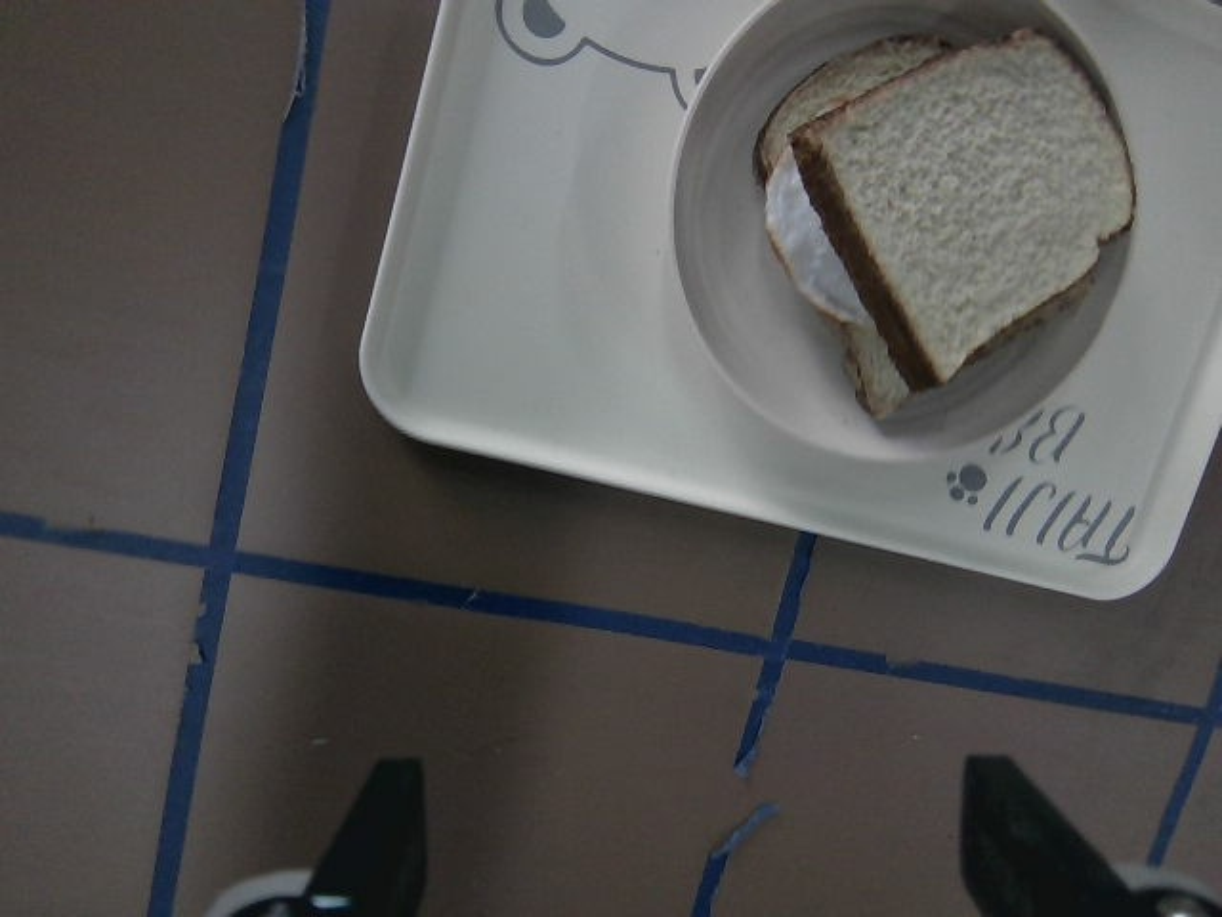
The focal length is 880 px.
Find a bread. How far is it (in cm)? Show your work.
Position in the image: (969, 186)
Opposite edges: (846, 268), (1115, 127)
Size in pixels = √((1115 - 846)² + (268 - 127)²) = 304 px
True size ≈ 10.9 cm
Distance = focal length × true size / size in pixels = 880 × 10.9 / 304 = 31.6 cm
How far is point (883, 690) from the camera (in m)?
0.43
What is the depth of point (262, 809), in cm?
40.1
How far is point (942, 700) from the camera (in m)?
0.44
